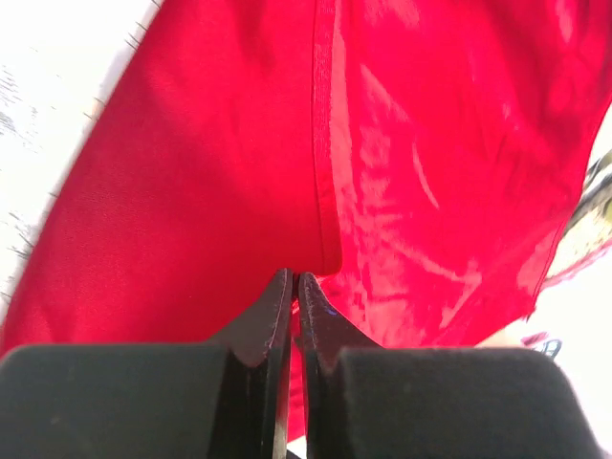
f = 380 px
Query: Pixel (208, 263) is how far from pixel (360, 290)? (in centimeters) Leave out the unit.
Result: 13.5
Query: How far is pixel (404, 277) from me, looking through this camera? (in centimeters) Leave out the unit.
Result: 31.1
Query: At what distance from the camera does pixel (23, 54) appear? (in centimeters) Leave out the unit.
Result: 12.6
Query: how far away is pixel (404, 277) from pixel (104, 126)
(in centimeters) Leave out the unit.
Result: 24.5
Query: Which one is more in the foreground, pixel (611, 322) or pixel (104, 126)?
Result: pixel (104, 126)
